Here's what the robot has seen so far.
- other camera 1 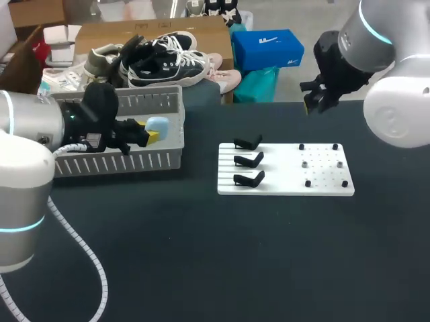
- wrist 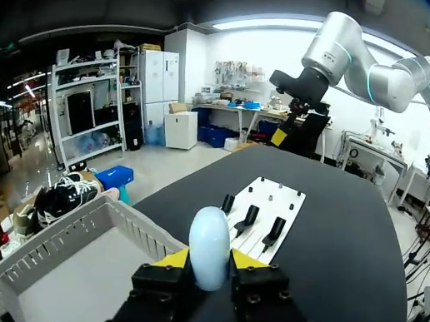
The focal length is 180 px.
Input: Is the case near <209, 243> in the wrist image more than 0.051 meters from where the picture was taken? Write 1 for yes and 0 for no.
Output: 1
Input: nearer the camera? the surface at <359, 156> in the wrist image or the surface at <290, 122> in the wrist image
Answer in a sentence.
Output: The surface at <290, 122> in the wrist image is nearer.
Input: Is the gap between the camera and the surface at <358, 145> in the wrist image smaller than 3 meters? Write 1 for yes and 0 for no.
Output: 1
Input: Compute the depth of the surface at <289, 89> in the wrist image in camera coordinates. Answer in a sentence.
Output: The camera is 0.315 meters from the surface at <289, 89> in the wrist image.
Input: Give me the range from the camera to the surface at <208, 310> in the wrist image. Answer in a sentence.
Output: It's about 0.178 meters away.
